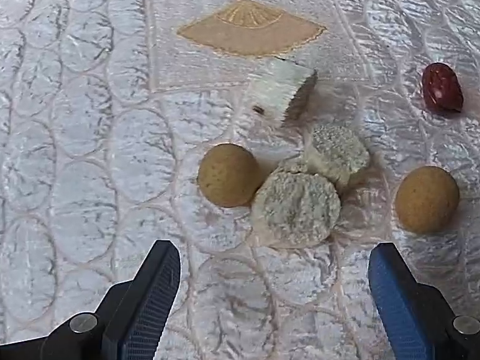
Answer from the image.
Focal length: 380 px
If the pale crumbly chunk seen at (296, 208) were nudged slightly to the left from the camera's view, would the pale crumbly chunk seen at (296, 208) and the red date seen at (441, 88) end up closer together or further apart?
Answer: further apart
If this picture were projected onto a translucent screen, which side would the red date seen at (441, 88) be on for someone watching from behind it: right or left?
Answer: left
